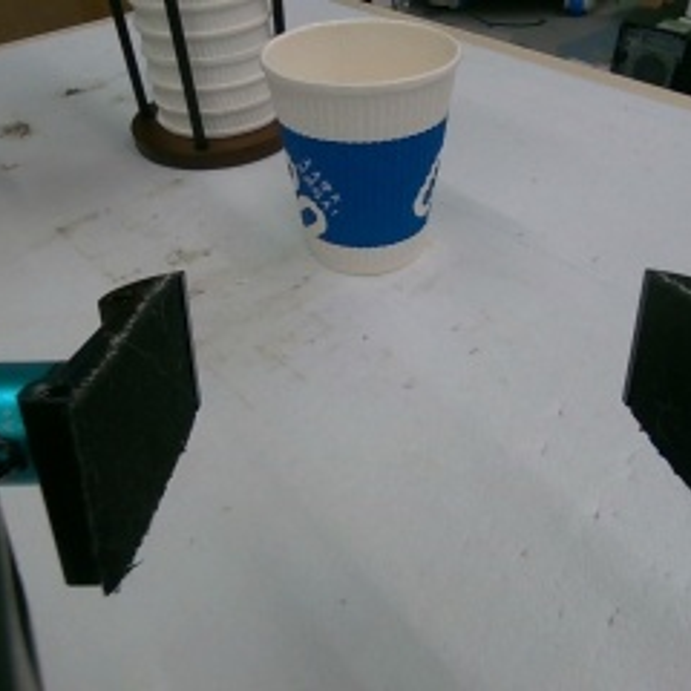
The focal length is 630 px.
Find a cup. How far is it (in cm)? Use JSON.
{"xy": [390, 99], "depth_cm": 22.6}
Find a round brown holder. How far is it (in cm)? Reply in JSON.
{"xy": [171, 151], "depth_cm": 36.7}
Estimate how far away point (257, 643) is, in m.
0.171
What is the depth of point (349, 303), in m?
0.275
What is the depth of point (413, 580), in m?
0.183
